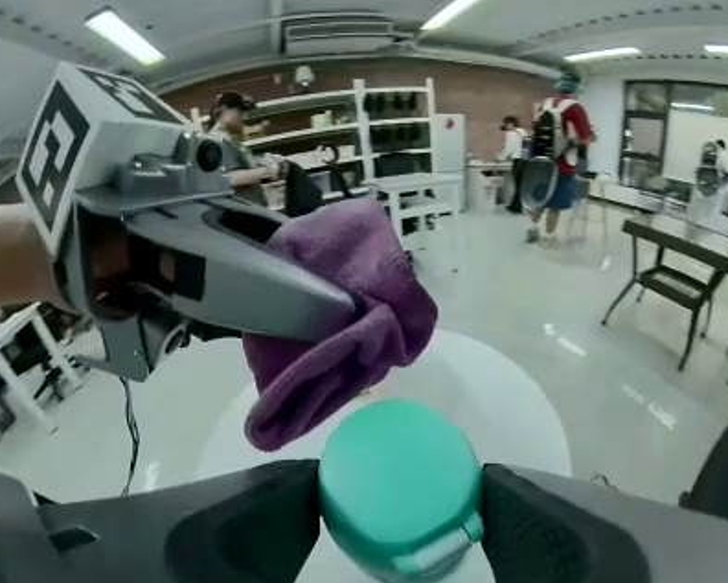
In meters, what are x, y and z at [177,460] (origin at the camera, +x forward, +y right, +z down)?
(1.137, -0.964, 0.806)

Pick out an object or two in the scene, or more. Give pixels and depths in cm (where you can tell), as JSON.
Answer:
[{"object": "teal lid", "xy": [399, 488]}, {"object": "cloth", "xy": [394, 315], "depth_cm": 11.9}]

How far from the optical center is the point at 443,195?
12.204 ft

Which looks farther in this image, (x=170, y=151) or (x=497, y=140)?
(x=497, y=140)

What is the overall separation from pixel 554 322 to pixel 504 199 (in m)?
3.796

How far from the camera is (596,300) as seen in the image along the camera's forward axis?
158.9cm

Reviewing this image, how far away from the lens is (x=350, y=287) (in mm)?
121

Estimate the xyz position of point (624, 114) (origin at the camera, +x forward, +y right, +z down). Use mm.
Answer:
(3508, 4635, -3518)

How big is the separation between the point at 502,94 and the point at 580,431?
18.025 ft

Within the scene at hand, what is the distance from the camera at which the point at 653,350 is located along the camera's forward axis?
1059mm

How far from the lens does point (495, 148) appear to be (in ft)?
14.851

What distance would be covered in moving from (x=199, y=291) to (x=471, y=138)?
5374mm

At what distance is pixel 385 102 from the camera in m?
3.508

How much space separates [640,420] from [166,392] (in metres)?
2.650

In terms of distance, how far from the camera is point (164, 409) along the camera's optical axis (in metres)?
1.485

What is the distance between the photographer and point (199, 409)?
4.736 ft

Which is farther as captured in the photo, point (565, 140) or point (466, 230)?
point (466, 230)

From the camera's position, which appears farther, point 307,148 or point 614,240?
point 307,148
